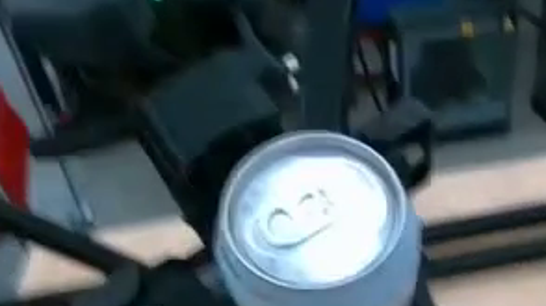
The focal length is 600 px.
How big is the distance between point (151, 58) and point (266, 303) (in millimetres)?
134

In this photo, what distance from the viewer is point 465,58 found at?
2.33m

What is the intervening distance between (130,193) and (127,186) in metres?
0.07

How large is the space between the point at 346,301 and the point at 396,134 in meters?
0.11

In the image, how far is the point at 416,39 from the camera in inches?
88.94

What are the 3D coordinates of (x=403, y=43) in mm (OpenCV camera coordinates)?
(490, -402, 2260)

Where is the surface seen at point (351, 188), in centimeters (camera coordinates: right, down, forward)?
(2.5, 1.1, 18.5)

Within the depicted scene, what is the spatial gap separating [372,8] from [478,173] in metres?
2.11

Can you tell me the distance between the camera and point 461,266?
1.955 feet

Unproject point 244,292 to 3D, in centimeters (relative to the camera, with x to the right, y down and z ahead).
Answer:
(-0.8, 4.2, 18.1)

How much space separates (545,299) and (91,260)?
0.43 m

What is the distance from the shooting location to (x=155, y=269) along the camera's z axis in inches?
10.23

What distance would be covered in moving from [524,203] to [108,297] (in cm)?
56.0

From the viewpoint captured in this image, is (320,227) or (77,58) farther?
(77,58)

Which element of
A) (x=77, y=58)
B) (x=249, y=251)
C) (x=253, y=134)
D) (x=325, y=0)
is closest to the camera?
(x=249, y=251)

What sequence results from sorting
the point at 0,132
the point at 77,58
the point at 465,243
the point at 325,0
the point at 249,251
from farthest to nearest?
the point at 0,132 → the point at 465,243 → the point at 325,0 → the point at 77,58 → the point at 249,251

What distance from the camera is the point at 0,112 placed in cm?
173.0

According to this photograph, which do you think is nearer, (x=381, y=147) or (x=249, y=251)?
(x=249, y=251)

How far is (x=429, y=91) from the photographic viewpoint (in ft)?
7.81

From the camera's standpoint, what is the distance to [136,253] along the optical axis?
71.1 centimetres

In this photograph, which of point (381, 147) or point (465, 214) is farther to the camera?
point (465, 214)

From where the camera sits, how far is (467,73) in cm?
235.7

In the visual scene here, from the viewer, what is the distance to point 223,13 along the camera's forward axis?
1.029ft
